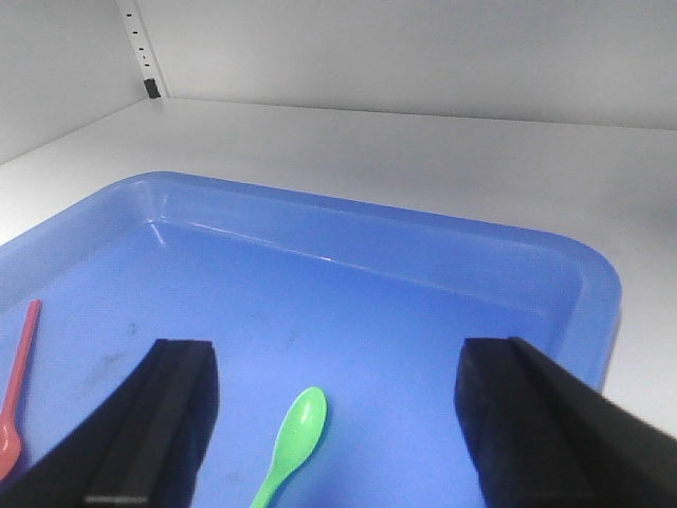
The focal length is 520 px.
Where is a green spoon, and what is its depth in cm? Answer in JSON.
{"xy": [302, 428], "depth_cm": 20.0}
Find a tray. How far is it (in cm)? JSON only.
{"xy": [351, 298], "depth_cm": 26.9}
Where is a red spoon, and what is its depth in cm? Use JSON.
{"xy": [11, 439], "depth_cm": 22.1}
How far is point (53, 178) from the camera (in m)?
0.496
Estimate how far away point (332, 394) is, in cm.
22.0
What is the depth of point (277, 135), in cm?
49.0
